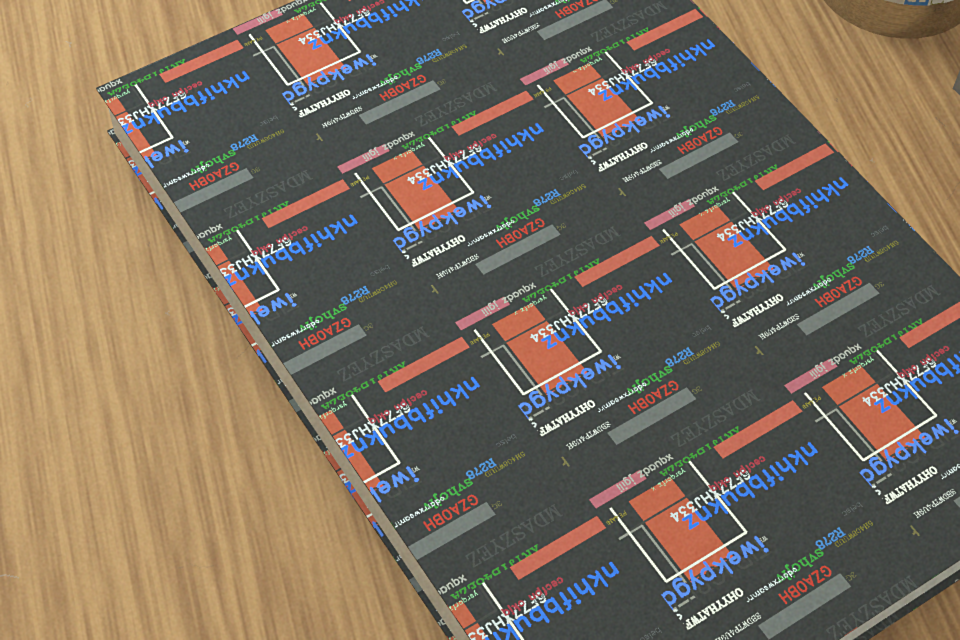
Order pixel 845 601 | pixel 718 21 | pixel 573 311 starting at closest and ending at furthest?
1. pixel 845 601
2. pixel 573 311
3. pixel 718 21

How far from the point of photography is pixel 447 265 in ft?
1.467

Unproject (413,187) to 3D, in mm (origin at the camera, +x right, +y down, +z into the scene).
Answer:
(-19, -37, 462)

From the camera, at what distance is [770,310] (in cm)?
44.1

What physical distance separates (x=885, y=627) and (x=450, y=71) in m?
0.200

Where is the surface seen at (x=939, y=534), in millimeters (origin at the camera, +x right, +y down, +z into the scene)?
(113, 53, 406)

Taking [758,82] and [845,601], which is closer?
[845,601]

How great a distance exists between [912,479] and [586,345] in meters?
0.090

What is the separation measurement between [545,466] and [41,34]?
22.5cm

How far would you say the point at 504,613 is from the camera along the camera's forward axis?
392mm

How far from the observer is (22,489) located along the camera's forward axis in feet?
1.411

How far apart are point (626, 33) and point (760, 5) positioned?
0.060 m

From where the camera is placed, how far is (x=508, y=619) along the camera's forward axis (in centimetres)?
39.1

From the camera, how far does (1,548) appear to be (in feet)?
1.380

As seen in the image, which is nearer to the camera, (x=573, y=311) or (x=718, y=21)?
(x=573, y=311)

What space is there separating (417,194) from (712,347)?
0.305 feet

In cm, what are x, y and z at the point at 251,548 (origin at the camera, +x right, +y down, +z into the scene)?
(-5.9, 5.9, 42.2)

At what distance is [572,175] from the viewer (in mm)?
465

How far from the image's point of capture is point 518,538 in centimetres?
40.3

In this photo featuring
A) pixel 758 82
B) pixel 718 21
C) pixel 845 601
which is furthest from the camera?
pixel 718 21

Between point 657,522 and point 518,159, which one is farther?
point 518,159

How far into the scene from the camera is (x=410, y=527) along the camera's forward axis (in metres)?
0.404

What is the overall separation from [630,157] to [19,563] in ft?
0.655
